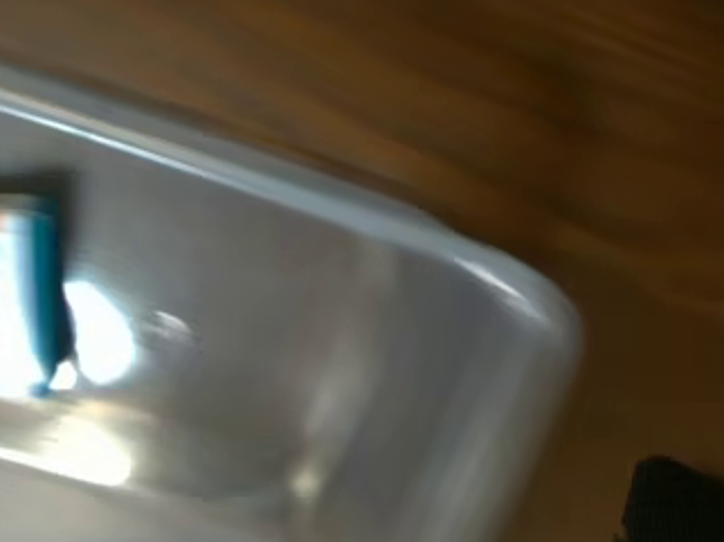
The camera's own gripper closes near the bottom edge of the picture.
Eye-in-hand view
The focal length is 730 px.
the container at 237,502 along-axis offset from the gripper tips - 17.5 cm
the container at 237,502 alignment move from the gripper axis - 1.5 cm to the left and 16.3 cm down
